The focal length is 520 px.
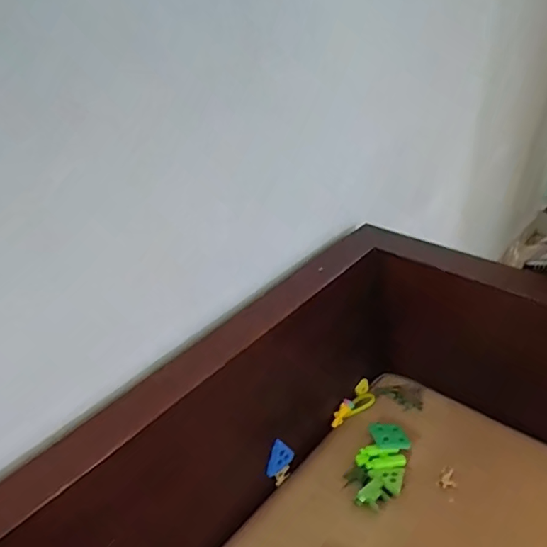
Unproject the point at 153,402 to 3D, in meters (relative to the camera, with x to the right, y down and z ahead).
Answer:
(-0.136, 0.147, 0.588)

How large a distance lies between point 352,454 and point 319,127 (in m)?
0.515

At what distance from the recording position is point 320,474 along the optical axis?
0.763 m

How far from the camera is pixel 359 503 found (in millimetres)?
724

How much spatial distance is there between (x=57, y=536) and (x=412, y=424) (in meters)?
0.534

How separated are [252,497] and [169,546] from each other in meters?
0.140

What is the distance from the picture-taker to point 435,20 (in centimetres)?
91.8

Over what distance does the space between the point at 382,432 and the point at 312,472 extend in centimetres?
12.7

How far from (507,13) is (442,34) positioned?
0.713ft

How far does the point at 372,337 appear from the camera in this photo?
0.880 metres

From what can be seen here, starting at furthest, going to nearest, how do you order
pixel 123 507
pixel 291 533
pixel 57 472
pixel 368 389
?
pixel 368 389, pixel 291 533, pixel 123 507, pixel 57 472

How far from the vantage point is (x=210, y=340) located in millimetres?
675

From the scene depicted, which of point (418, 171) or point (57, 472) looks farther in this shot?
point (418, 171)

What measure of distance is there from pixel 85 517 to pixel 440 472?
0.492 meters

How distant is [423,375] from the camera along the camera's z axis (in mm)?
915

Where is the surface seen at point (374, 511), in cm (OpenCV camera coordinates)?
(14.0, 33.0, 71.9)

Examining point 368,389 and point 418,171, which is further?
point 418,171

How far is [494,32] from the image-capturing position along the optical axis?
3.370ft

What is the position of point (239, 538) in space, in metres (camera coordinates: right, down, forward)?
(-0.046, 0.359, 0.700)

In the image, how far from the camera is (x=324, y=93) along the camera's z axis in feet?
2.661

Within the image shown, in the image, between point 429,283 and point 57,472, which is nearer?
point 57,472

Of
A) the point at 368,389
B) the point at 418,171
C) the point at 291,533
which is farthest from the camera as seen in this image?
the point at 418,171

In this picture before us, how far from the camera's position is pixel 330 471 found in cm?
76.5
